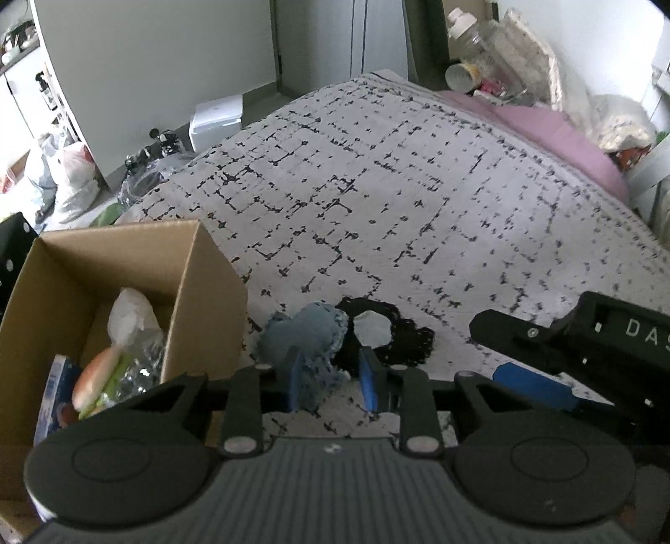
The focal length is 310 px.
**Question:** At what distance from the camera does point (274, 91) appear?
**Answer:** Looks like 131.1 centimetres.

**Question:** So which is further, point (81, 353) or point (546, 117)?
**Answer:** Point (546, 117) is farther.

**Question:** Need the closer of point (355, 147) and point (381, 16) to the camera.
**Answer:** Point (355, 147) sits closer.

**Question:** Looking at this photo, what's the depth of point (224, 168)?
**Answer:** Approximately 29.7 centimetres.

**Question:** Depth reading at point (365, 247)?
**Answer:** Depth: 25.2 centimetres.

